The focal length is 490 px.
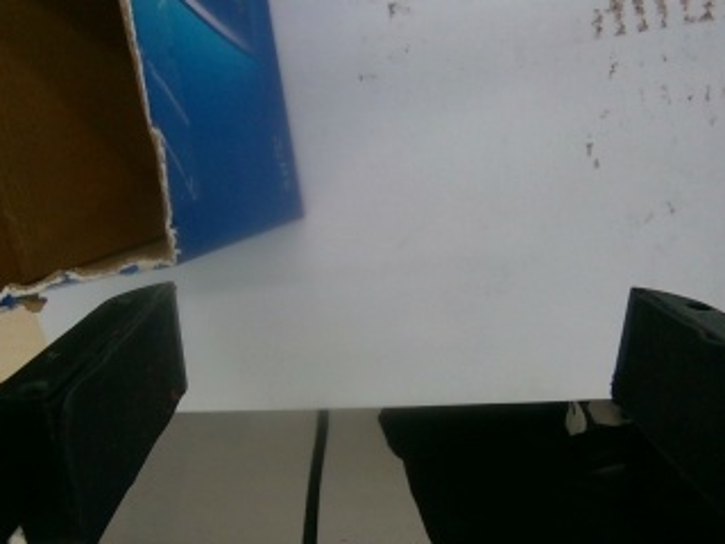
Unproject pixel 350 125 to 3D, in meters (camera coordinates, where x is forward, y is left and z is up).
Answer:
(0.313, 0.008, 0.093)

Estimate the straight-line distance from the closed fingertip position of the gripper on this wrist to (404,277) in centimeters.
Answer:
21.7

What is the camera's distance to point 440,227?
0.319 metres

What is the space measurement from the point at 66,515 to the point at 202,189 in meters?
0.148

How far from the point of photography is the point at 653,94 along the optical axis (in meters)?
0.285

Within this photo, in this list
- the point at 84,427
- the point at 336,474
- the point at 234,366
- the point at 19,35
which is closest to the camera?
the point at 84,427

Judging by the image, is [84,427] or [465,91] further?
[465,91]

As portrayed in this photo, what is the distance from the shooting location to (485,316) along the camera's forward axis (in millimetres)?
328

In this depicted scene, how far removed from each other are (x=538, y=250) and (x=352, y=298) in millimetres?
124

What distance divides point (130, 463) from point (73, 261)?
0.200m

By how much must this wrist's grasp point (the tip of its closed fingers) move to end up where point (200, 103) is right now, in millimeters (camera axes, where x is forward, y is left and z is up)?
(83, 72, 76)

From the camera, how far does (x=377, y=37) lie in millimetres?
299

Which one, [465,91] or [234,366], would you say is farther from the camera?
[234,366]

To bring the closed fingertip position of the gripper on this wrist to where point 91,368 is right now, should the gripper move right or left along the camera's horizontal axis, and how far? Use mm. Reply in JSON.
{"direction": "left", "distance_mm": 43}

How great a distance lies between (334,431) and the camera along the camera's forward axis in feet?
3.596

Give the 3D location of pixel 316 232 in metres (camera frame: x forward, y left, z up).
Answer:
(0.332, 0.032, 0.027)

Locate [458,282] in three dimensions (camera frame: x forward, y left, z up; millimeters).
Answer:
(325, -63, -7)

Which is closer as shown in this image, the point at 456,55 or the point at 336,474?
the point at 456,55

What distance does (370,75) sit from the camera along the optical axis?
30.4cm

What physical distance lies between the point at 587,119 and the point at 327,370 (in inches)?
9.20

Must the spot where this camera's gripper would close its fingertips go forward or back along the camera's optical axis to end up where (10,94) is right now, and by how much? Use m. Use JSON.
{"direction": "forward", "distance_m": 0.101}

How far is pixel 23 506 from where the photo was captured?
0.060 m

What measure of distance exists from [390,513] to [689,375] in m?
1.172

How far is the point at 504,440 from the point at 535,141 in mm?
234

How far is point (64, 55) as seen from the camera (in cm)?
25.1

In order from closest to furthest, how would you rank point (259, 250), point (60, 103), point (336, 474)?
1. point (60, 103)
2. point (259, 250)
3. point (336, 474)

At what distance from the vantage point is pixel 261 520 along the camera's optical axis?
1.176 metres
